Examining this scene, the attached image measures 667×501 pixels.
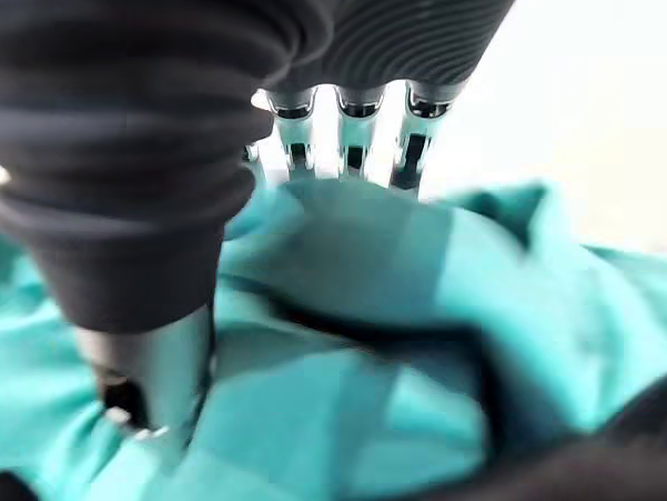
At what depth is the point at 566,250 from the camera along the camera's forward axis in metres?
0.093

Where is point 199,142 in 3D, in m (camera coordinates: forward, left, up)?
(0.051, 0.020, 0.016)

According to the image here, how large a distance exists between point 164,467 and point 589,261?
0.116 meters

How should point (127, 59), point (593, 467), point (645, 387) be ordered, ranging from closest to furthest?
1. point (127, 59)
2. point (593, 467)
3. point (645, 387)

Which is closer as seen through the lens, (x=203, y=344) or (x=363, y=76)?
(x=203, y=344)

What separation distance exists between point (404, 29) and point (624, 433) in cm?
11.8

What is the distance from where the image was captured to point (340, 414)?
8.5cm

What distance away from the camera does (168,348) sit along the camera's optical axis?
67 mm

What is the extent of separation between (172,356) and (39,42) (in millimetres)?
53

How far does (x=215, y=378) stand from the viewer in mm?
83

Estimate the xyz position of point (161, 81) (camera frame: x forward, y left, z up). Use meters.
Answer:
(0.044, 0.021, 0.021)

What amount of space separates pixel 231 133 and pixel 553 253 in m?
0.081

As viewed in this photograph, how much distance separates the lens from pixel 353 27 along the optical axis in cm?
9.6

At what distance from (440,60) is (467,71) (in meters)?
0.016

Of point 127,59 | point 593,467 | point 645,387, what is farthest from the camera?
point 645,387

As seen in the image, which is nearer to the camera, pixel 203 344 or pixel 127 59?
pixel 127 59

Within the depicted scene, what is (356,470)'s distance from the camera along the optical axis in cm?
7.6

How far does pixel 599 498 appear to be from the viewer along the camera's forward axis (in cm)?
6.2

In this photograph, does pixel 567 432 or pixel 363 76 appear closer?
pixel 567 432

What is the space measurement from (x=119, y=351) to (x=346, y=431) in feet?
0.174

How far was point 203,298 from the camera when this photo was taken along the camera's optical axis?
0.067m

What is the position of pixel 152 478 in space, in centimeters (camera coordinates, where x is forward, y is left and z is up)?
(7.7, 4.2, -5.3)

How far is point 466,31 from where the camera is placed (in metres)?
0.104
